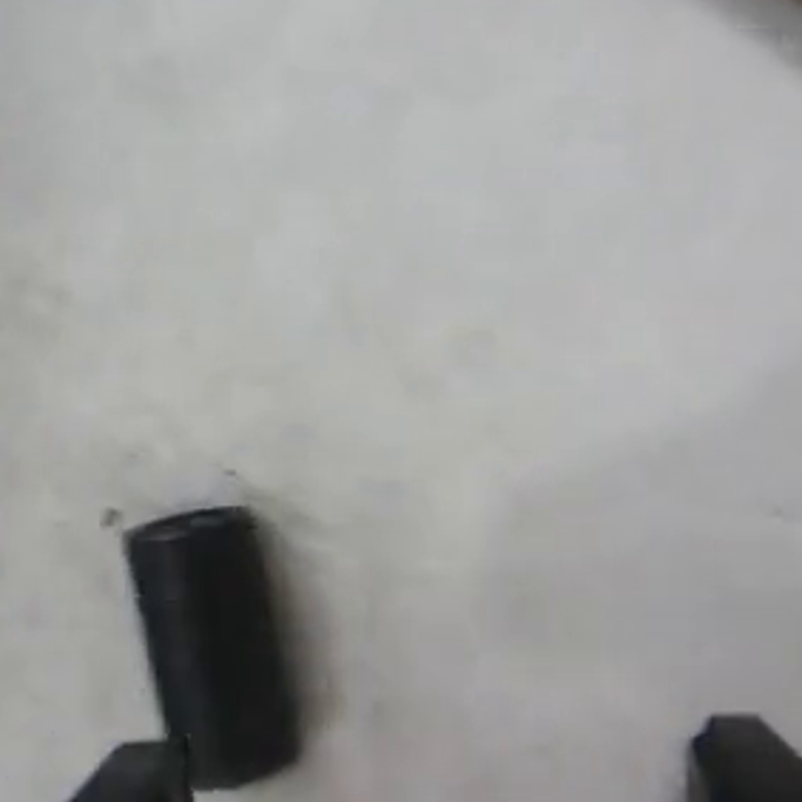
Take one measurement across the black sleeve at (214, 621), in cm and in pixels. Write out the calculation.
Real size ≈ 3.6 cm
Opposite edges: (190, 513), (250, 782)
Apparent size = √((250 - 190)² + (782 - 513)²) = 276 px
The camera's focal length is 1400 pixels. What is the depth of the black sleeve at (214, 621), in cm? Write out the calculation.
Depth = focal length × real size / apparent size = 1400 × 3.6 / 276 = 18.3 cm
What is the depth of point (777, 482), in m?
0.189
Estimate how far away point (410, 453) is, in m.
0.193
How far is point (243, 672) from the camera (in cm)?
18.1
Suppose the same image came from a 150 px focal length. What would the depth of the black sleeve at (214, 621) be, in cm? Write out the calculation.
Depth = focal length × real size / apparent size = 150 × 3.6 / 276 = 2.0 cm
